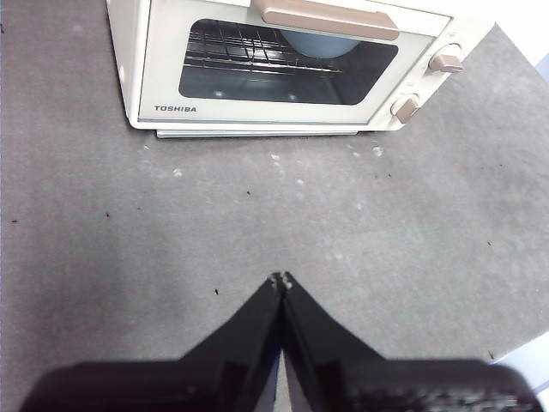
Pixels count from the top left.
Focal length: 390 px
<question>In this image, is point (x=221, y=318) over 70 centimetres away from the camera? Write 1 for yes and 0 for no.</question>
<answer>0</answer>
